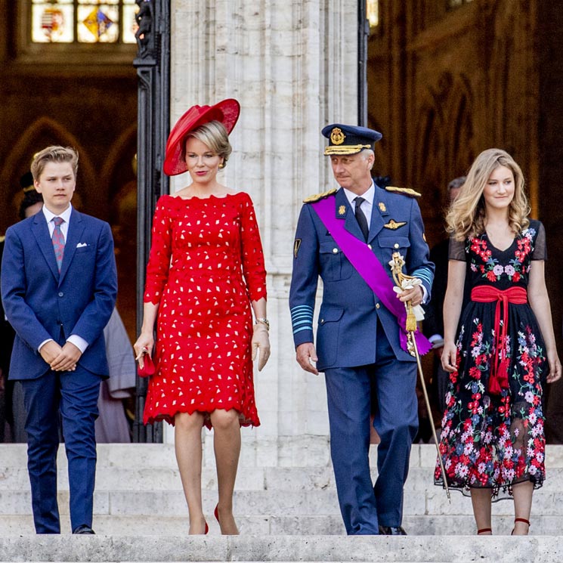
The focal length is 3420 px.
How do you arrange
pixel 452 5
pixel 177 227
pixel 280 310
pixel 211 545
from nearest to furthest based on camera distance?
pixel 211 545
pixel 177 227
pixel 280 310
pixel 452 5

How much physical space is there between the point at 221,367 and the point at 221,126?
121cm

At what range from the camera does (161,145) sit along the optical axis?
2084cm

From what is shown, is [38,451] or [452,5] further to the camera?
[452,5]

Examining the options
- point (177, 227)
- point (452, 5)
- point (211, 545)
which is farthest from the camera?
point (452, 5)

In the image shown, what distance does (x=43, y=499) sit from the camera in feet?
50.8

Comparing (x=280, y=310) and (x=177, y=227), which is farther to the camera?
(x=280, y=310)

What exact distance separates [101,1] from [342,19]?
25.7m

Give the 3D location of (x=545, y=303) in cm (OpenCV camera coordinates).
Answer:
(121, 10, 1561)

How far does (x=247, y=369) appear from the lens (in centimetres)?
1504

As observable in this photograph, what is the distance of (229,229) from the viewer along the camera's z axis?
15.1 meters

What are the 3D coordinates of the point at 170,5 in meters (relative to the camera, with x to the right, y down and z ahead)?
(-0.68, -1.69, 20.95)

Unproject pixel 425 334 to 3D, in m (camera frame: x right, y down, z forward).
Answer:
(0.86, 0.32, 20.50)

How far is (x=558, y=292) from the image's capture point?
30984 millimetres

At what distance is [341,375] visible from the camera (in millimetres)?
14703

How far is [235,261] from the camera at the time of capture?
15187 mm

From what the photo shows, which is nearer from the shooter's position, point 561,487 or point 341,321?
point 341,321

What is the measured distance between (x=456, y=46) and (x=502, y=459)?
79.9ft

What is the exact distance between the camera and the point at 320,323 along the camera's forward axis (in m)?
15.1

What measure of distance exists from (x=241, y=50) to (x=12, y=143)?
2549 centimetres

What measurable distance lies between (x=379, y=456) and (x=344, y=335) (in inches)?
21.4

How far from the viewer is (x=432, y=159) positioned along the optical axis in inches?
1581

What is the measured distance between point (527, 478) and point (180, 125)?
2.20 metres
